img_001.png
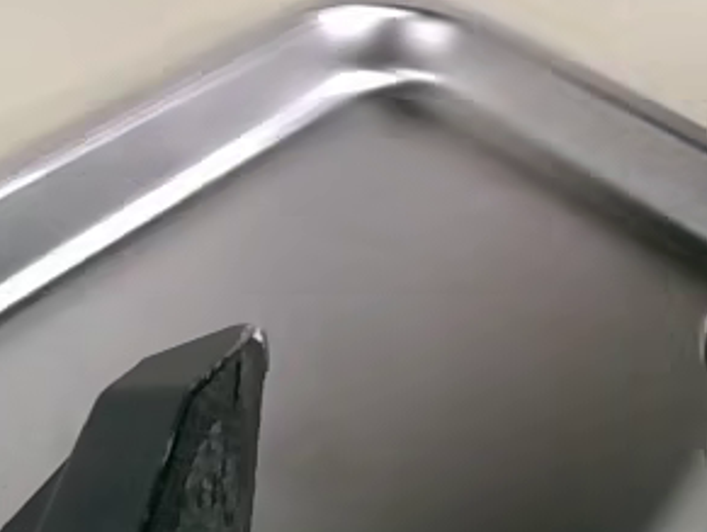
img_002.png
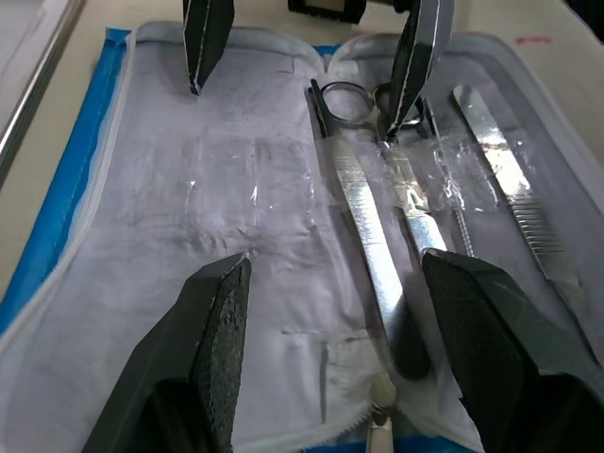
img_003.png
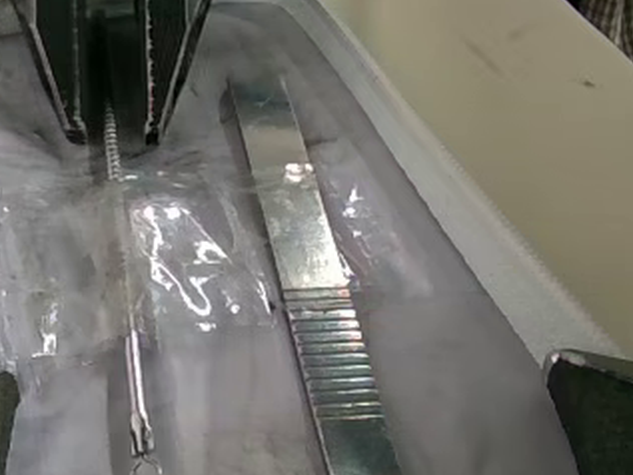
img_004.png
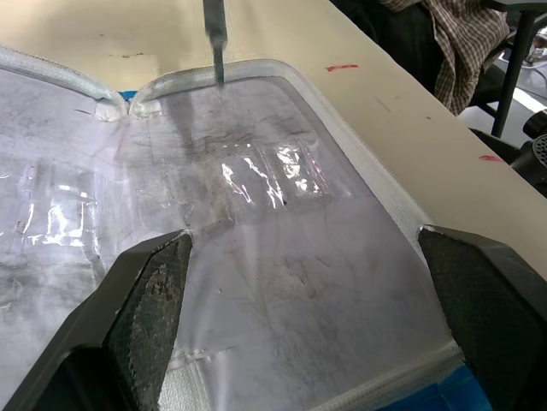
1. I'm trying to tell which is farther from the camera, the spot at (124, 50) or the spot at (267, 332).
the spot at (124, 50)
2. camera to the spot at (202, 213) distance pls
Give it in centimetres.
11.2 cm
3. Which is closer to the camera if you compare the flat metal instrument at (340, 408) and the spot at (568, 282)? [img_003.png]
the flat metal instrument at (340, 408)
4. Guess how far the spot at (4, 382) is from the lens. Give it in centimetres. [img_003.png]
8.7 cm
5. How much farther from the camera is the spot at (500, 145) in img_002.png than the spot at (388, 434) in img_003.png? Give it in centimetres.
3.6 cm
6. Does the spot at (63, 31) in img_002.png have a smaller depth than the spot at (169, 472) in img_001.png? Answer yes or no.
no
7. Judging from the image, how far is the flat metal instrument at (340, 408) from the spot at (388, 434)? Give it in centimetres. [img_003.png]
0.7 cm
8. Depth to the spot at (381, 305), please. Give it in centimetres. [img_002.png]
9.9 cm
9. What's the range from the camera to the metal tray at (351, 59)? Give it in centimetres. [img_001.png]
31.6 cm
